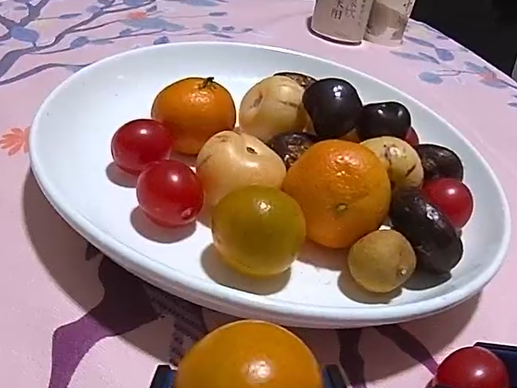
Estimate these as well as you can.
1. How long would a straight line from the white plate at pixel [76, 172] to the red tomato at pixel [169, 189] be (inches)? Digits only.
2.2
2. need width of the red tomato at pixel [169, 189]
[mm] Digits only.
27
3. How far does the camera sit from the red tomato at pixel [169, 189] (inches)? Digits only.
7.5
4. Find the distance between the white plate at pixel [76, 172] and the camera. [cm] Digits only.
21.4
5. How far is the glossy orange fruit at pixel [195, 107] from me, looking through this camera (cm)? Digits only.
23.0
